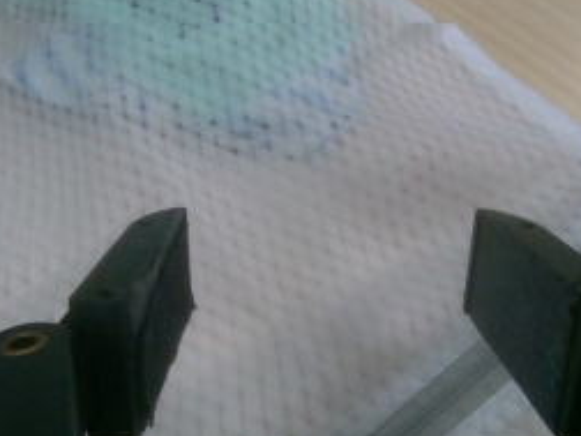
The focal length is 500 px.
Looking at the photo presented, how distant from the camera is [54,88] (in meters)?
0.201

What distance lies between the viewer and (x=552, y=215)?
177mm

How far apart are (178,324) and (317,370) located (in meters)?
0.075

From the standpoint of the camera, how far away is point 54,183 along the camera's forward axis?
0.187 meters

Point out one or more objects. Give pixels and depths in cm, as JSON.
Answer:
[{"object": "grey zip", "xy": [489, 377], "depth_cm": 15.2}]

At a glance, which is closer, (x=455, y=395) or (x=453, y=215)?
(x=455, y=395)

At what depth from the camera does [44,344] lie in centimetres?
6.5

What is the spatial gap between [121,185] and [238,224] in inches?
1.86

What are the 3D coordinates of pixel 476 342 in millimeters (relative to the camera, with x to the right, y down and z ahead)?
(58, 39, 157)

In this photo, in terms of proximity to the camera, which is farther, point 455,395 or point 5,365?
point 455,395

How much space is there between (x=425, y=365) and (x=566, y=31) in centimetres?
16.7

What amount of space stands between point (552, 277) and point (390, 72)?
0.483ft

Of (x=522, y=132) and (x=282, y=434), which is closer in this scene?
(x=282, y=434)

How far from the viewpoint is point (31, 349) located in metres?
0.064

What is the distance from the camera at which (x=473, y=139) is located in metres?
0.193

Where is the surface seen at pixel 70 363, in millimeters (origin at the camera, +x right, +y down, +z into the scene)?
(-27, 18, 62)

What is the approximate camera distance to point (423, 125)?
197 mm

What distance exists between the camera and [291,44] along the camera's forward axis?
0.656ft
